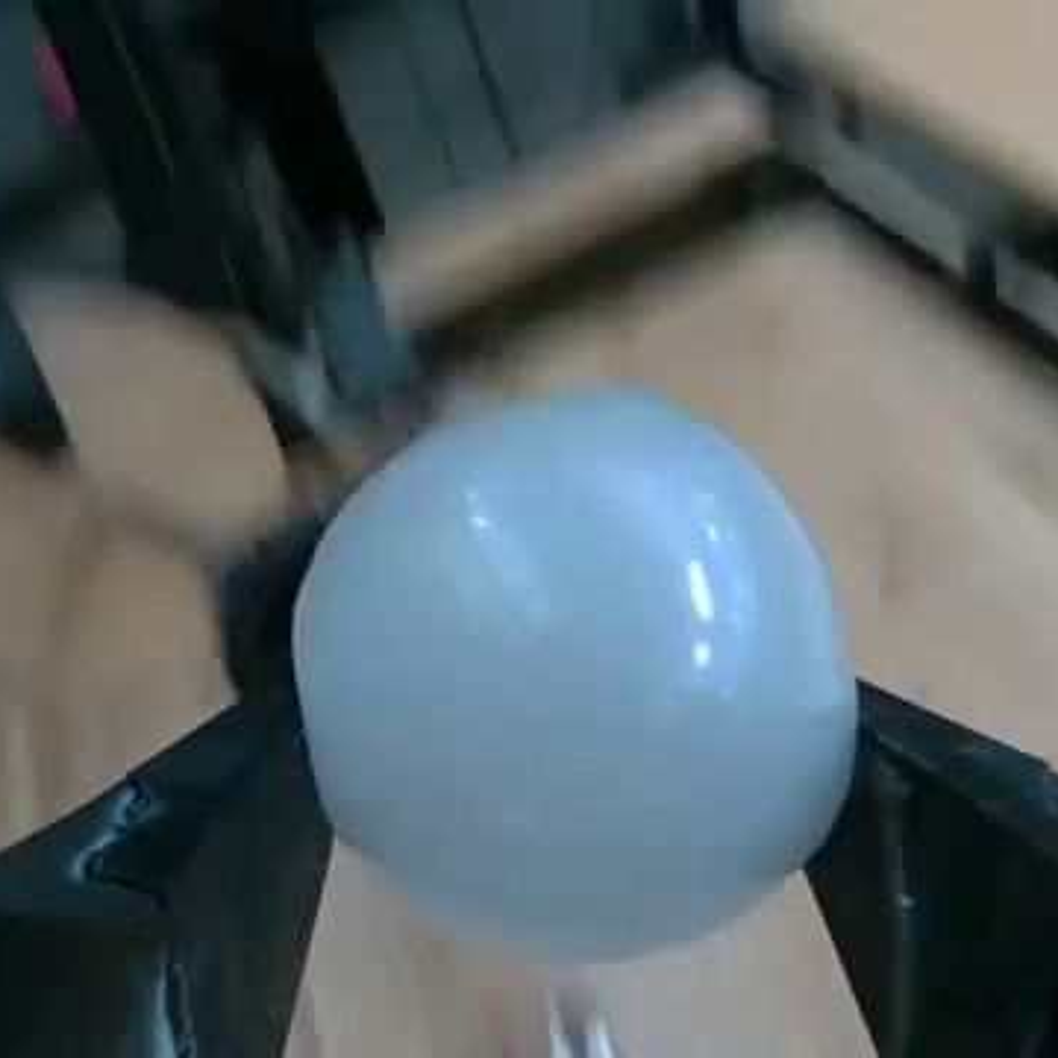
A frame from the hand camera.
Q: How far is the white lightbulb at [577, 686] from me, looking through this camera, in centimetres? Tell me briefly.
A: Measured from the camera, the white lightbulb at [577, 686] is 8.2 cm away.
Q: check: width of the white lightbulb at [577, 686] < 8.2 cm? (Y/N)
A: Y
